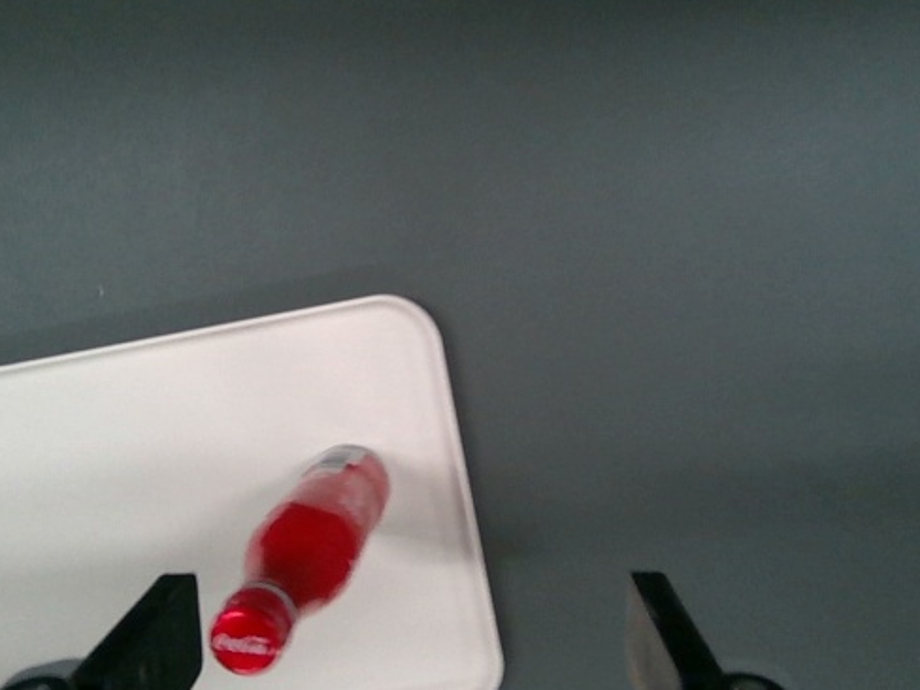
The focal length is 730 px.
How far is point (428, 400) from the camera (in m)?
0.429
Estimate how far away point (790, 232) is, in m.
0.416
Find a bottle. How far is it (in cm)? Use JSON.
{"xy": [302, 553], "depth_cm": 29.7}
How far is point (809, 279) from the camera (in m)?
0.418
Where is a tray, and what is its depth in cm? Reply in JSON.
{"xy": [38, 487], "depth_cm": 44.2}
